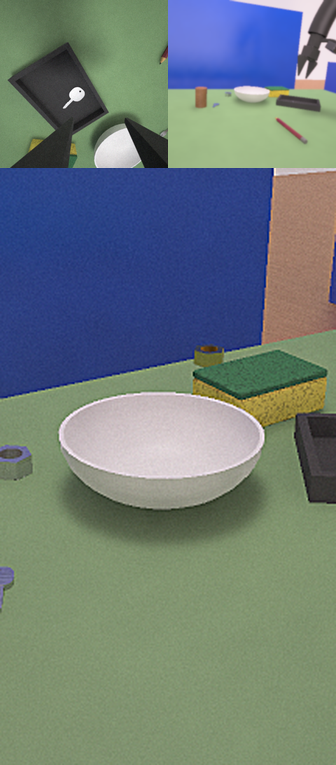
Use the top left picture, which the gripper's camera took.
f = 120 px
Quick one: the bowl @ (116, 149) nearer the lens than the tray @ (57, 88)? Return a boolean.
False
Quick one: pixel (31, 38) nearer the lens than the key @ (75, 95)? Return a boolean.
True
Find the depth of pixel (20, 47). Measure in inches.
About 6.8 in.
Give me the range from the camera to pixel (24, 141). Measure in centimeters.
Maybe 23.2 cm.
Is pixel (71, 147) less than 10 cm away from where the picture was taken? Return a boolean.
False
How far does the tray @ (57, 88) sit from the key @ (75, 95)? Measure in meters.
The distance is about 0.036 m.
